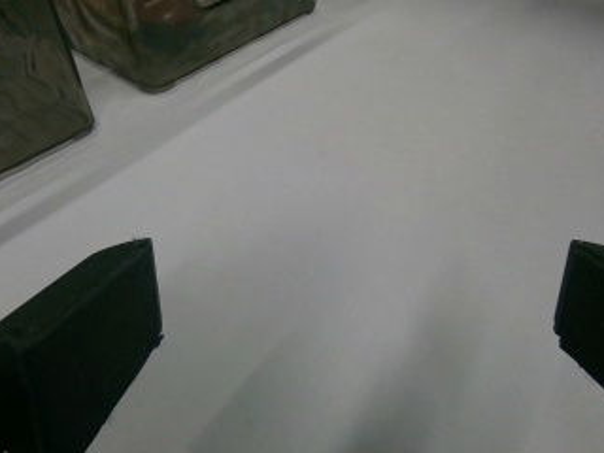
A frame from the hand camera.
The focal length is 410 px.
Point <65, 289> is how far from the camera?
Roughly 7.0 cm from the viewpoint.
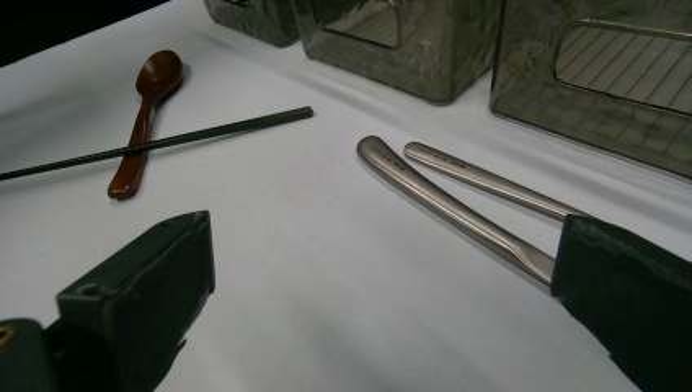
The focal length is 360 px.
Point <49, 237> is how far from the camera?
Roughly 21.1 cm from the viewpoint.
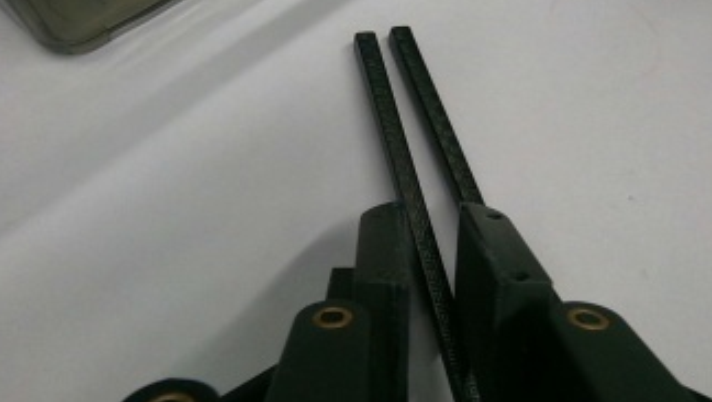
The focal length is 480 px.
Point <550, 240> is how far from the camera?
Roughly 12.0 cm from the viewpoint.
